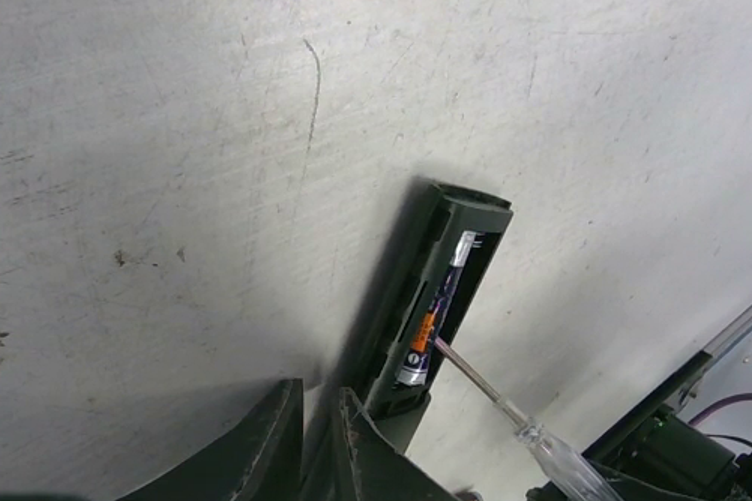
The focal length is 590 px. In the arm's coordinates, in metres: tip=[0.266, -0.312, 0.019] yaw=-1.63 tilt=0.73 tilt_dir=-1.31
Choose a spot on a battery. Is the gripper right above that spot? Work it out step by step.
Battery: at (413, 374)
Where the gripper would land: (300, 384)
Gap right in the image ≈ 0.027 m
Gap up in the image ≈ -0.001 m
Image right, in the arm's axes = (cos(yaw), sin(yaw)) = (cos(-1.63), sin(-1.63)) = (-0.059, -0.998)
Image up, in the arm's axes = (-sin(yaw), cos(yaw)) = (0.998, -0.059)
Move = gap right · image right + gap up · image up = 0.027 · (-0.059, -0.998) + (-0.001) · (0.998, -0.059) = (-0.003, -0.027) m
Target = tip + move = (0.266, -0.312) + (-0.003, -0.027) = (0.263, -0.339) m
Length of the move = √((-0.003)² + (-0.027)²) = 0.027 m
Lined up (within 0.02 m)? 0.027 ≥ 0.02, so no
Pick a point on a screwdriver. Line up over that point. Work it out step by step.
Screwdriver: at (566, 468)
Where the gripper would land: (300, 384)
Gap right in the image ≈ 0.080 m
Gap up in the image ≈ -0.057 m
Image right, in the arm's axes = (cos(yaw), sin(yaw)) = (cos(-1.63), sin(-1.63)) = (-0.059, -0.998)
Image up, in the arm's axes = (-sin(yaw), cos(yaw)) = (0.998, -0.059)
Move = gap right · image right + gap up · image up = 0.080 · (-0.059, -0.998) + (-0.057) · (0.998, -0.059) = (-0.062, -0.076) m
Target = tip + move = (0.266, -0.312) + (-0.062, -0.076) = (0.204, -0.388) m
Length of the move = √((-0.062)² + (-0.076)²) = 0.098 m
Lined up before moving (within 0.02 m)? 0.098 ≥ 0.02, so no
